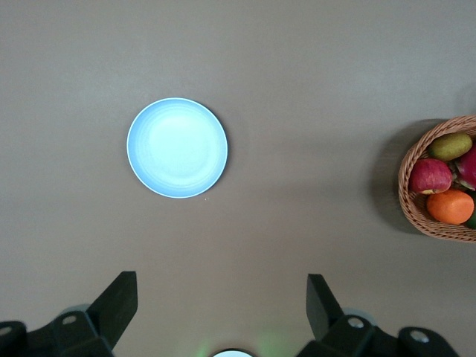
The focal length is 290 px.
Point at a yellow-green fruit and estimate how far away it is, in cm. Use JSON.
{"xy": [448, 146], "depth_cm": 52.5}
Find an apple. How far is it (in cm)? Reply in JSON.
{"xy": [430, 176], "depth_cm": 52.3}
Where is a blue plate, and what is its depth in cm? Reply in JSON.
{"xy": [177, 146], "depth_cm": 58.5}
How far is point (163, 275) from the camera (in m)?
0.66
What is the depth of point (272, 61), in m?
0.55
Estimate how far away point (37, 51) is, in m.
0.55
